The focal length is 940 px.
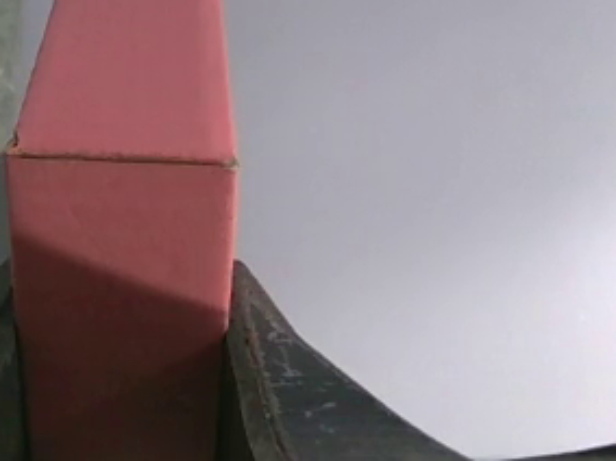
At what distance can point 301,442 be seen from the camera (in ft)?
0.263

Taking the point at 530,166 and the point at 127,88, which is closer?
the point at 127,88

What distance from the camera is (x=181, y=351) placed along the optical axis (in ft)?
0.368

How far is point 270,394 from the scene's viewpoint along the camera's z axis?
0.300 ft

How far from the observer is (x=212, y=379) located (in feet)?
0.379

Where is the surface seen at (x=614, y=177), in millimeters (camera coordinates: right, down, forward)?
(255, -47, 837)

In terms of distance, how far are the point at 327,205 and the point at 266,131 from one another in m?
0.085

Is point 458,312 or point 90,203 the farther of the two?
point 458,312

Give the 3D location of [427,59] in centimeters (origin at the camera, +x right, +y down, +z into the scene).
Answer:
(10.3, -15.2, 84.7)

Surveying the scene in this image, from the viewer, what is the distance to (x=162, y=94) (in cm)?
10.8

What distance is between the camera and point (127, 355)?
0.112m

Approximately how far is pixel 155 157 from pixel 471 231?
743 mm

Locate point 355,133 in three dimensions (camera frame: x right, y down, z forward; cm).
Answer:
(3.9, -8.6, 83.4)

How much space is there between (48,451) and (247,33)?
0.755 meters

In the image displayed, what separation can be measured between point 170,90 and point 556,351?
74.5cm

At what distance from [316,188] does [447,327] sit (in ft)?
0.520

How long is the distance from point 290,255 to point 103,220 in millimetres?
715

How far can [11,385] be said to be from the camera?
0.323 feet

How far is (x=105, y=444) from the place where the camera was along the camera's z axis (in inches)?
4.73

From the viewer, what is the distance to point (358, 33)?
848 millimetres
